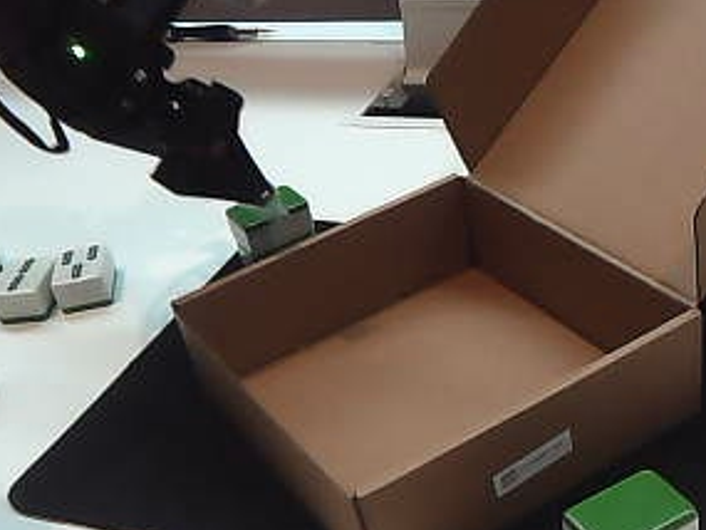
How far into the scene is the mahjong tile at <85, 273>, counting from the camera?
71.5 cm
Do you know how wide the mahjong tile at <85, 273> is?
3.9 cm
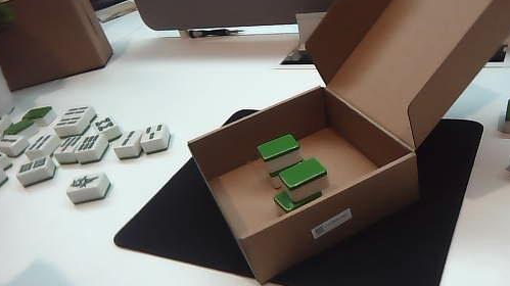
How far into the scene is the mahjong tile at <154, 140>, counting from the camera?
66.6 cm
